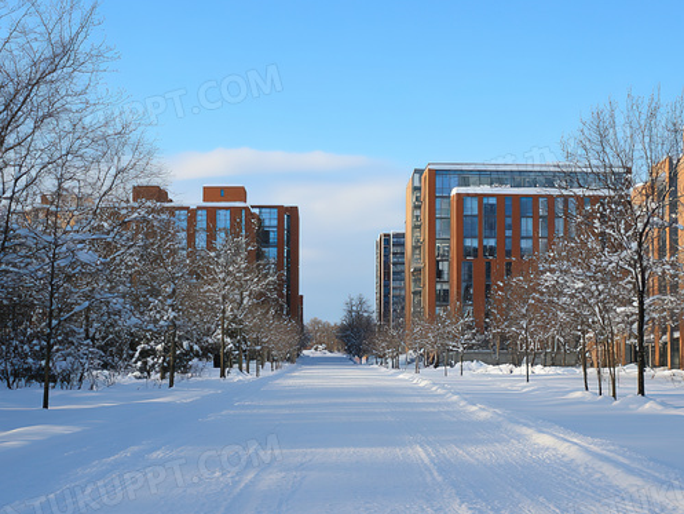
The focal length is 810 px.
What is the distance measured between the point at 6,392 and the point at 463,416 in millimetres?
15538

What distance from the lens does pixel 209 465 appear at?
11383 millimetres

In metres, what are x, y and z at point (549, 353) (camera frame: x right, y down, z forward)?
(19.52, 9.04, 76.37)

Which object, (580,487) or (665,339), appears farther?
(665,339)

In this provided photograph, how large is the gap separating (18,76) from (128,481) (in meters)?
12.4

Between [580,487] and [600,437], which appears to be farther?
[600,437]

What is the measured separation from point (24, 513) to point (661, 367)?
62917mm

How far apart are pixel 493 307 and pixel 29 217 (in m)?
59.9

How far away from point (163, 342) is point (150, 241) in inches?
302

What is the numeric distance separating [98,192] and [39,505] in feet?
61.5

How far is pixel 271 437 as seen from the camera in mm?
15157

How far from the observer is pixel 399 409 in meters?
22.4

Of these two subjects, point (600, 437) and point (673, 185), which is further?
point (673, 185)

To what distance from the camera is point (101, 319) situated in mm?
32284

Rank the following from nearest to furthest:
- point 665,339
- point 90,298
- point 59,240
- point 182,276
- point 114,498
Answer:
point 114,498 → point 59,240 → point 90,298 → point 182,276 → point 665,339

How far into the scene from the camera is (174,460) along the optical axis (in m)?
11.8

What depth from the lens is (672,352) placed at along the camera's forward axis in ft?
210

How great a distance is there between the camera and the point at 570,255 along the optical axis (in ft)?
110

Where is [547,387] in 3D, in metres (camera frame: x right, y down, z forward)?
(8.64, 5.51, 34.30)

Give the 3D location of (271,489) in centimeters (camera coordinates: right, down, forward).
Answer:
(-81, 268, 942)

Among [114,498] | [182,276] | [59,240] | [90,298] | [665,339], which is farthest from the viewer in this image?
[665,339]

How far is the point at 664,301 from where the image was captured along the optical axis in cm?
3257

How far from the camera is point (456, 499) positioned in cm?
877
